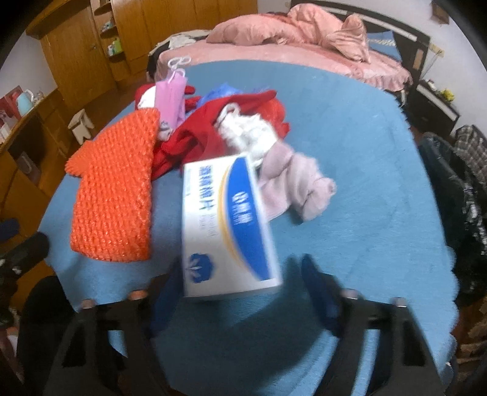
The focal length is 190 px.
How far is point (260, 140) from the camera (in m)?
0.15
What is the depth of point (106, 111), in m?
1.57
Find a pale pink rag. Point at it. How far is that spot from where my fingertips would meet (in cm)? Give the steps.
Where the fingertips would meet: at (244, 259), depth ≈ 12.9 cm
Pale pink rag: at (291, 178), depth ≈ 12.6 cm
Ahead = object depth − fingertip depth = 12.6 − 12.9 = -0.3 cm
Right of the fingertips ≈ 3.2 cm
Down from the fingertips ≈ -5.7 cm
Total distance = √(ahead² + right² + down²) = √((-0.3)² + 3.2² + (-5.7)²) = 6.5 cm
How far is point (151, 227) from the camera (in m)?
0.15
